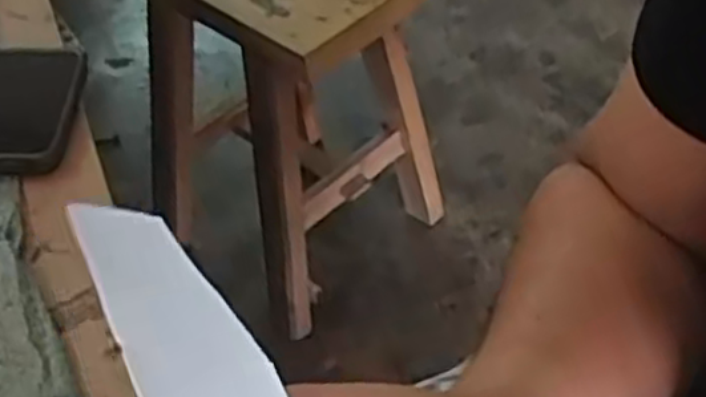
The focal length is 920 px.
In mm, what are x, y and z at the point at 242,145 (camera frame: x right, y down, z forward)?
(-149, -71, 1238)

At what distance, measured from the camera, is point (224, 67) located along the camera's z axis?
1.572 m

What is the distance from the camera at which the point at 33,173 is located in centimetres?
40.6

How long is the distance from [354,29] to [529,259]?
23.24 inches

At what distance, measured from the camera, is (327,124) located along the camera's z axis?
1.381 metres

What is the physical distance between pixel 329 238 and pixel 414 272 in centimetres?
13.4

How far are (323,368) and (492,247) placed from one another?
29.9cm

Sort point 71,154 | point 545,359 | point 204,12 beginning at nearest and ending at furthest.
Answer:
point 545,359, point 71,154, point 204,12

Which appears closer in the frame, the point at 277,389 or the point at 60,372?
the point at 277,389

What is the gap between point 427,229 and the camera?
129.9cm

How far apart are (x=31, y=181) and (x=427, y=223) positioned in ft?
3.057

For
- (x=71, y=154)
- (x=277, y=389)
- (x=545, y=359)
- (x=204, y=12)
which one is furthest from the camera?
(x=204, y=12)

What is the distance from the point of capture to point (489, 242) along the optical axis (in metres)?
1.276

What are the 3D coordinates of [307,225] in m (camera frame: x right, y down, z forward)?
(-0.056, 0.033, 1.129)

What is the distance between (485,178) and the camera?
134.1 centimetres

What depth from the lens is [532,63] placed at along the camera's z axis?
149.7 cm

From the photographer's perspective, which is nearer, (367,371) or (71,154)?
(71,154)

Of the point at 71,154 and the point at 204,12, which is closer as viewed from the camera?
the point at 71,154

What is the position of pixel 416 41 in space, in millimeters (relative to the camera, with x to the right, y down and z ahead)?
(107, -263, 1545)

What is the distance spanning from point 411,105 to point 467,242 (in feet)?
0.746

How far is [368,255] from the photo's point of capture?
129.0 cm

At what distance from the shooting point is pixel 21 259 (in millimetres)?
367

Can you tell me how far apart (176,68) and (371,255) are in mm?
392
